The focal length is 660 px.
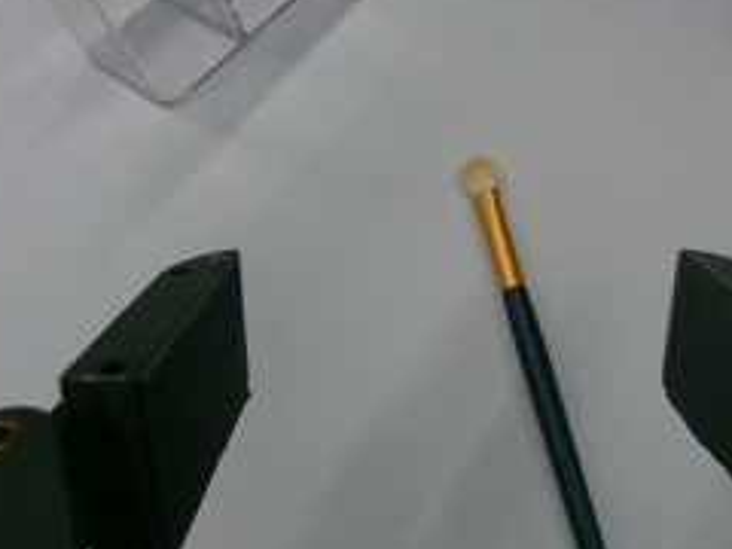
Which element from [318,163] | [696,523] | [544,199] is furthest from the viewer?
[318,163]

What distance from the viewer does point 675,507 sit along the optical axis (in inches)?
6.39

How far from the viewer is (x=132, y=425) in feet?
0.23

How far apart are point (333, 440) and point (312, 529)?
0.02 metres

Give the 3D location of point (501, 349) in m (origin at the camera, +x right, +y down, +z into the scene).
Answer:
(0.039, 0.021, 0.190)

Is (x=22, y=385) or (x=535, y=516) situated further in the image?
(x=22, y=385)

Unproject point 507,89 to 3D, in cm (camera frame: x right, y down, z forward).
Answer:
(5.1, -6.7, 23.4)

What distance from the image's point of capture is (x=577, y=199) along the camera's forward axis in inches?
8.18

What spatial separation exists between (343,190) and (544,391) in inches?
3.76

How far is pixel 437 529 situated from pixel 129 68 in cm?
19.6

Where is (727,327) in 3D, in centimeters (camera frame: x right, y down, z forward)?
(4.9, 0.7, 8.6)

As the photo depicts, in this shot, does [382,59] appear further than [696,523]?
Yes

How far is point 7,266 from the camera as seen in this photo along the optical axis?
0.24 meters

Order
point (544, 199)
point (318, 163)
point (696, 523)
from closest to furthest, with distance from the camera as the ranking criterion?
point (696, 523) → point (544, 199) → point (318, 163)

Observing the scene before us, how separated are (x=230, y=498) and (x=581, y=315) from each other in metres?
0.11

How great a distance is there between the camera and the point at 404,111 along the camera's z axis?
0.24 m

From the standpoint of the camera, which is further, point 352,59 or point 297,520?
point 352,59

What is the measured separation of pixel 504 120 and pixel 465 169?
0.03 m

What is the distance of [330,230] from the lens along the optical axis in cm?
21.9

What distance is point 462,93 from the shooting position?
23.7 cm

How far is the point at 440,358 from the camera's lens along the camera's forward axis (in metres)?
0.19

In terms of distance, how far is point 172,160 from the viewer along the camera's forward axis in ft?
0.81

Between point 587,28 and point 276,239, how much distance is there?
14.1 cm
